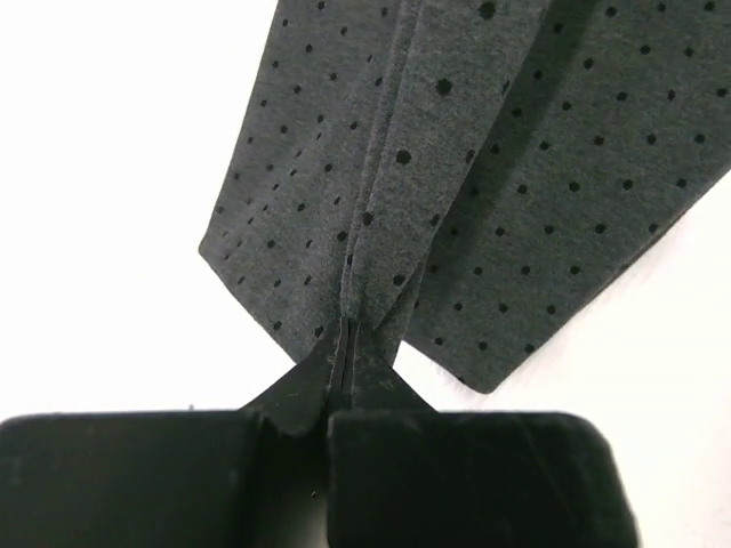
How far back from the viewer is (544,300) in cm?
19.0

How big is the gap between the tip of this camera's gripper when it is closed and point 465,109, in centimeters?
8.7

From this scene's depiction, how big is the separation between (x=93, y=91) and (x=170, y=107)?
0.07 m

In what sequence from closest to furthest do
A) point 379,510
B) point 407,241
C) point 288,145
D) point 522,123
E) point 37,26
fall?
point 379,510 → point 407,241 → point 522,123 → point 288,145 → point 37,26

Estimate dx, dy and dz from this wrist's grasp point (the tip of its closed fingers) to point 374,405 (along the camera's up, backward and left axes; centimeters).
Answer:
(-0.6, 7.1, -0.7)

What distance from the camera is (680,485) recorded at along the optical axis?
0.728ft

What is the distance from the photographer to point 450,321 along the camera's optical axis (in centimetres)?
20.3

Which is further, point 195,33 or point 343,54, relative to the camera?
point 195,33

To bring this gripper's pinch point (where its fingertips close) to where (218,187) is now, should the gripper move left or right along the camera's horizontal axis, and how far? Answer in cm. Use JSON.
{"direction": "left", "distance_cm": 9.1}

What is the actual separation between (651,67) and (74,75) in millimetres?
358

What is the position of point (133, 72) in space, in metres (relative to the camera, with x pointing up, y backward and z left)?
(0.141, -0.300, 0.160)

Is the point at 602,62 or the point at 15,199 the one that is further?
the point at 15,199

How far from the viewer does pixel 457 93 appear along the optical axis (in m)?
0.16

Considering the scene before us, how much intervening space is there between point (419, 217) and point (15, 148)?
356mm

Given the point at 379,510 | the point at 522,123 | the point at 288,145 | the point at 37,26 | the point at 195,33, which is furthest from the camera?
the point at 37,26

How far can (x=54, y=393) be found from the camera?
0.36 metres

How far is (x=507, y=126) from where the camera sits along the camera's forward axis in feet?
0.61

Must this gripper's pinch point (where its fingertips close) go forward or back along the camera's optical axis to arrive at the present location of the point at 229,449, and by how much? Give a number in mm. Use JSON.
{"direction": "back", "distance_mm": 116}

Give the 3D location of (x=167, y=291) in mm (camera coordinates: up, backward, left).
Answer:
(-8, -311, 141)

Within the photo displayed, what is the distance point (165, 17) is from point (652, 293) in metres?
0.33

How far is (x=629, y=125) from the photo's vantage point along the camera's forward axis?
0.578 feet

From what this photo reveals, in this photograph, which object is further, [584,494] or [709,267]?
[709,267]

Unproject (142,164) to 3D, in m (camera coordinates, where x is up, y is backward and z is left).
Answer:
(0.080, -0.306, 0.156)

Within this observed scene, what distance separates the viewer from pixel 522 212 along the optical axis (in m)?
0.19

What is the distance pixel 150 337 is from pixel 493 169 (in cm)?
26.3

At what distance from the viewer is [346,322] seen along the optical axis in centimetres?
13.9

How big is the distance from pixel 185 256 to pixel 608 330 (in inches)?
10.28
